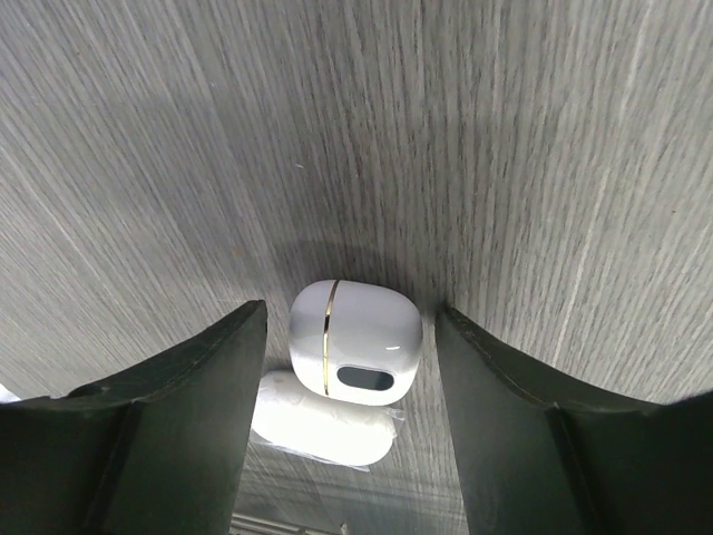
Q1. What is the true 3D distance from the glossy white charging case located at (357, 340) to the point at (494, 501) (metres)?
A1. ~0.058 m

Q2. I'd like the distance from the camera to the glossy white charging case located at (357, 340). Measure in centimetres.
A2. ~13.3 cm

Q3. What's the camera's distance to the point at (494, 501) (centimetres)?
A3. ~8.9 cm

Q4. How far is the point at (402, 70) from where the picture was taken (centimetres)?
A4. ~9.7 cm

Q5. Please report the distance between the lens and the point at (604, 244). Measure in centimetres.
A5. ~11.7 cm

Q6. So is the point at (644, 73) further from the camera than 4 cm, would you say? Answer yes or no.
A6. Yes

